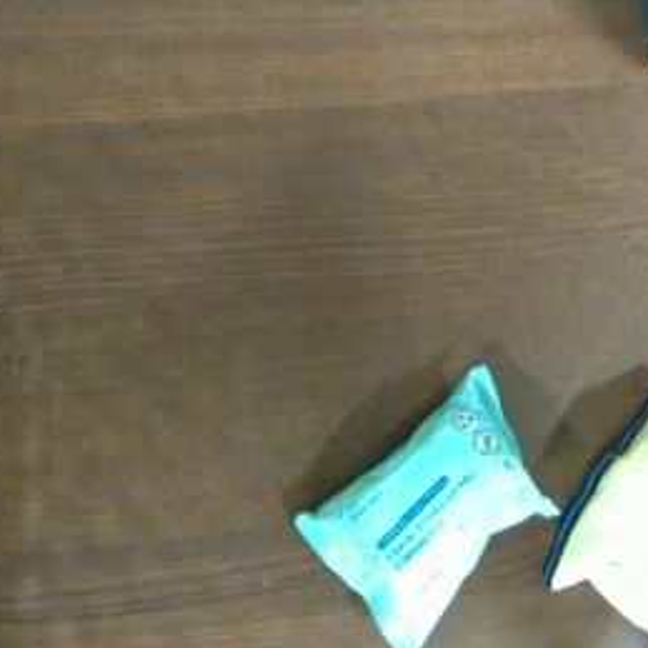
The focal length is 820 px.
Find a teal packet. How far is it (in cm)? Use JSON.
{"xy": [399, 531], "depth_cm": 41.6}
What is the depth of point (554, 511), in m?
0.430
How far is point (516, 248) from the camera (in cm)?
48.2
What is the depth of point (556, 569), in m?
0.441
